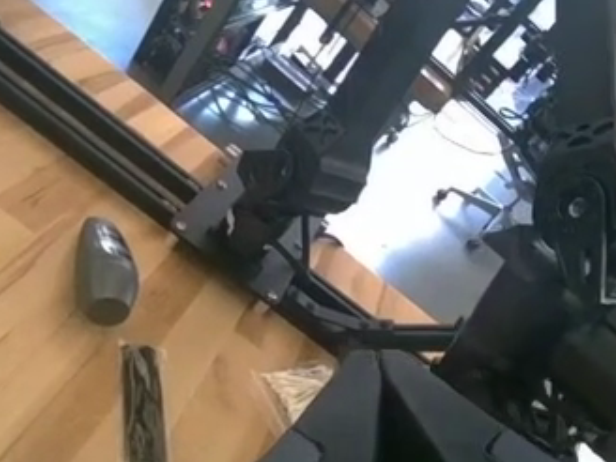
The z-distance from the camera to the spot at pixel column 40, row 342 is 428 millimetres.
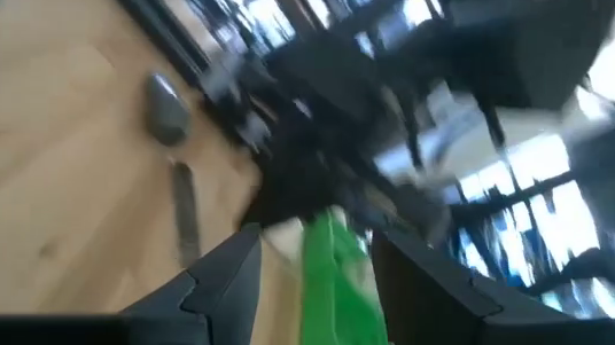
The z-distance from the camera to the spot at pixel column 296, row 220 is 249 millimetres.
